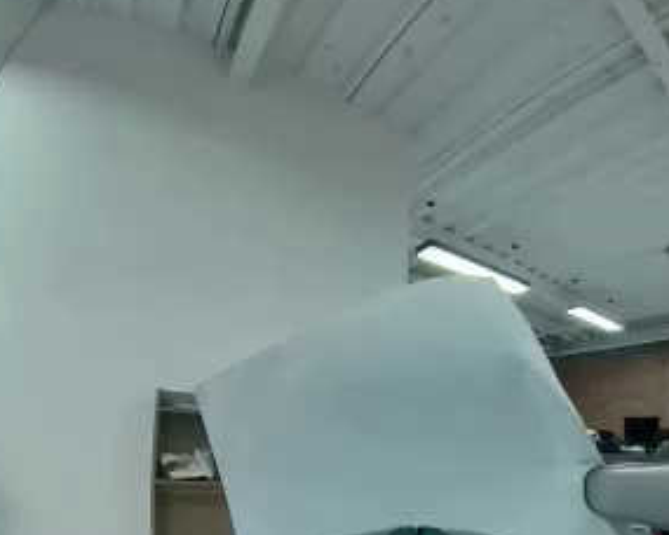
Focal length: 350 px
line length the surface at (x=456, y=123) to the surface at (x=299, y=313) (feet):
5
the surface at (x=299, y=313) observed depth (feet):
5
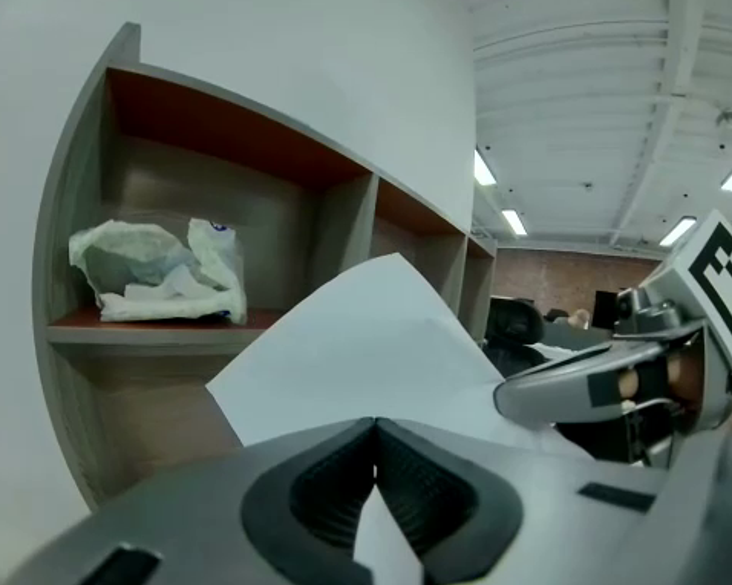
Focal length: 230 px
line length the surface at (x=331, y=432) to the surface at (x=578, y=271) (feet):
18
